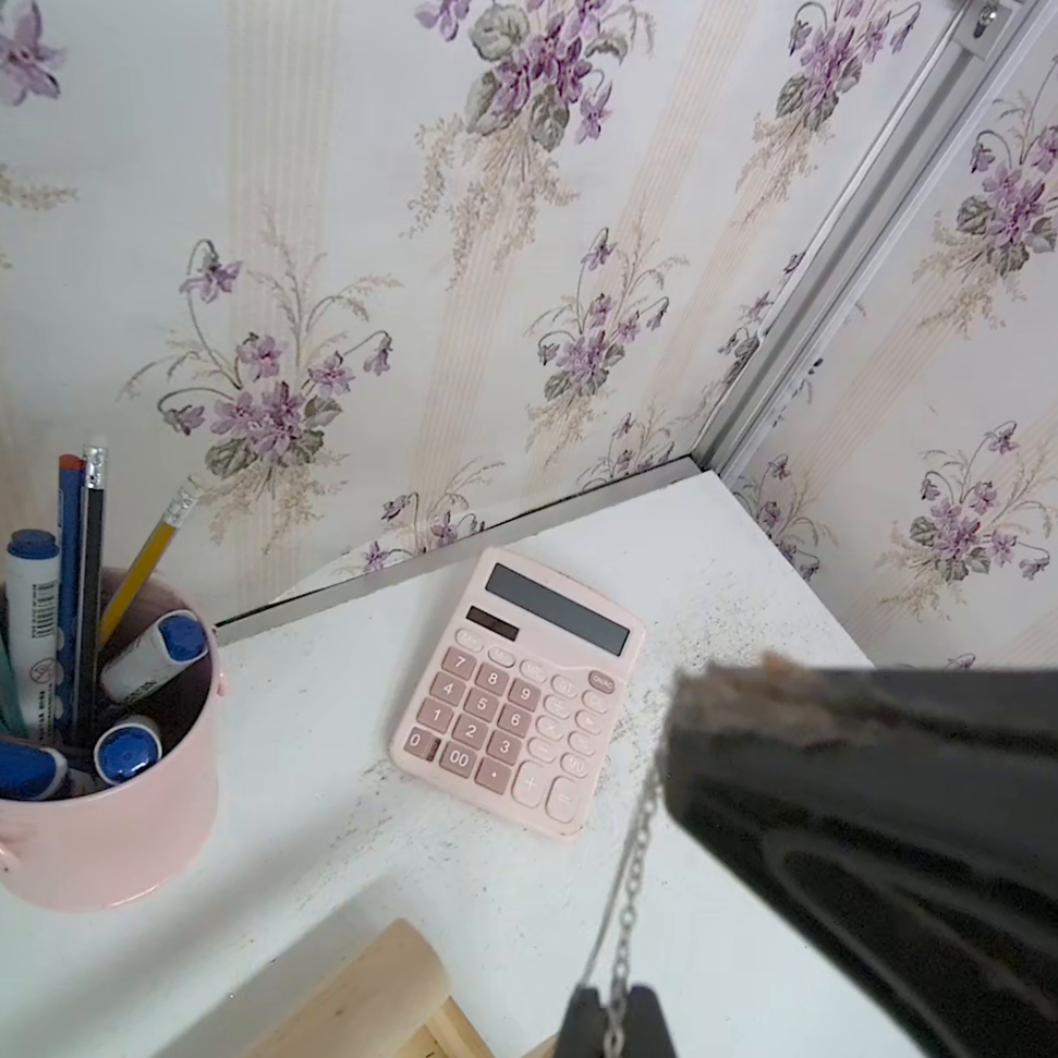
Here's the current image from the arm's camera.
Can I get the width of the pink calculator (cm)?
Probably around 11.8 cm.
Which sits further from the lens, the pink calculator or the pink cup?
That's the pink calculator.
